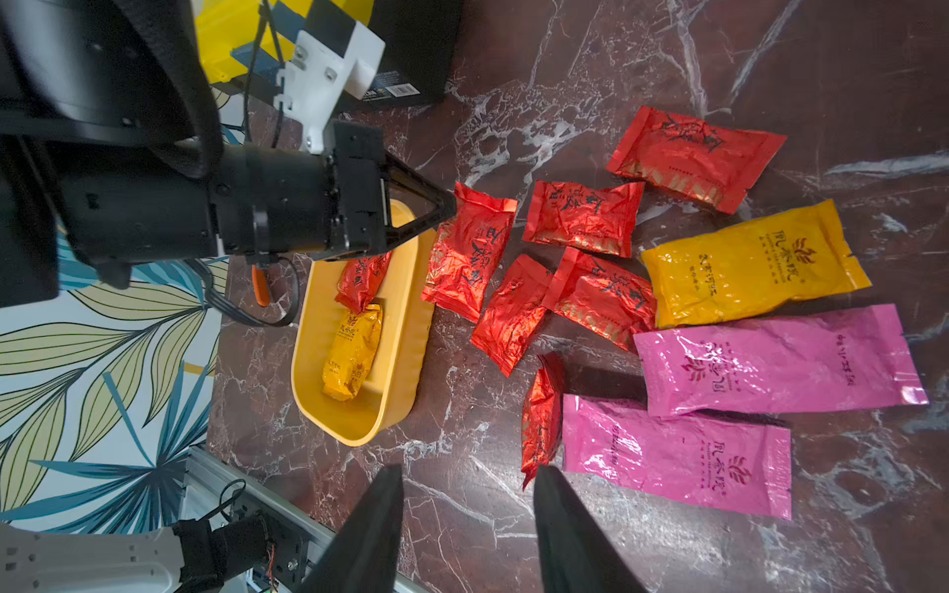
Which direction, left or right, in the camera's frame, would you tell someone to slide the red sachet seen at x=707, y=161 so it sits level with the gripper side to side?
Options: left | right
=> left
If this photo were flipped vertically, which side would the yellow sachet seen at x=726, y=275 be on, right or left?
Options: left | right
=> right
